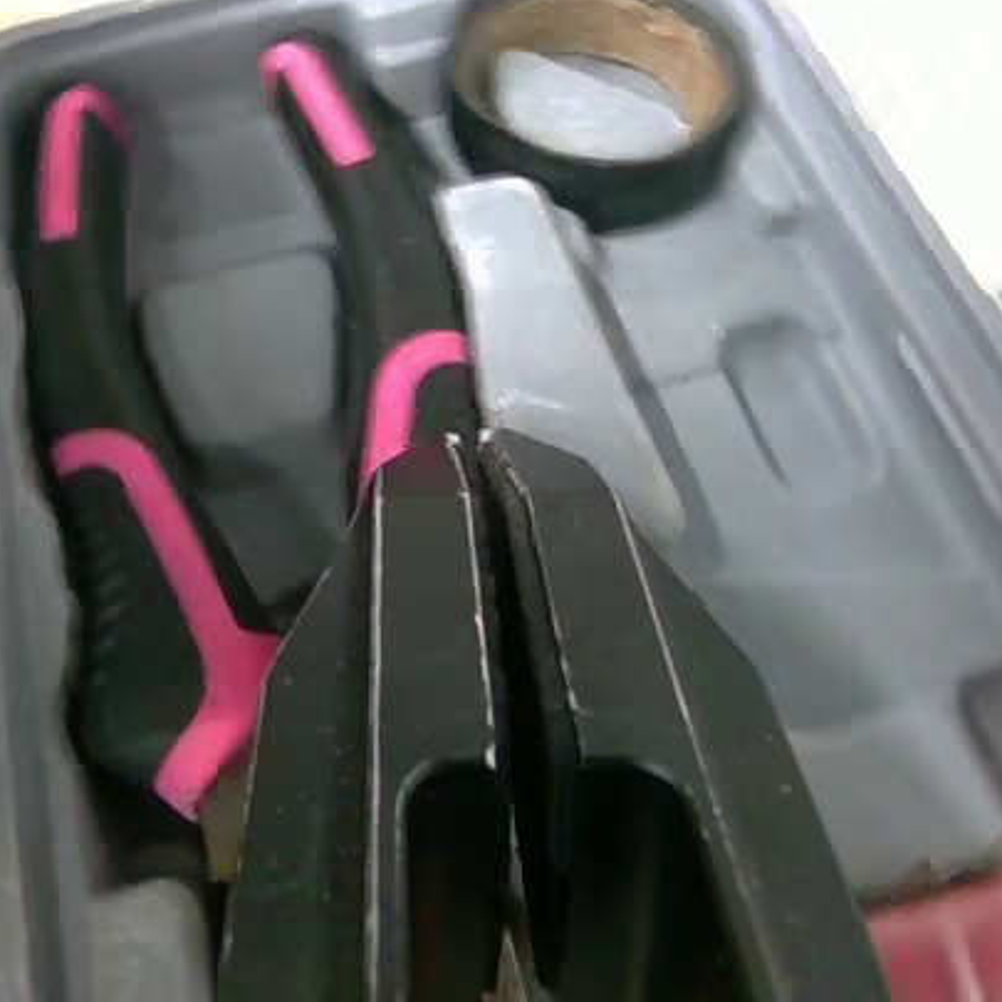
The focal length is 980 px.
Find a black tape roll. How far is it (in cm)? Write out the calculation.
Pixel: (592, 13)
Endpoints: (459, 25), (723, 154)
Apparent size = √((723 − 459)² + (154 − 25)²) = 294 px
Real size ≈ 4.2 cm
Depth = focal length × real size ÷ apparent size = 980 × 4.2 ÷ 294 = 14.0 cm
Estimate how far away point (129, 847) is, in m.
0.090
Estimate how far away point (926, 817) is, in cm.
9.7
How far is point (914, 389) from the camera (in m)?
0.115
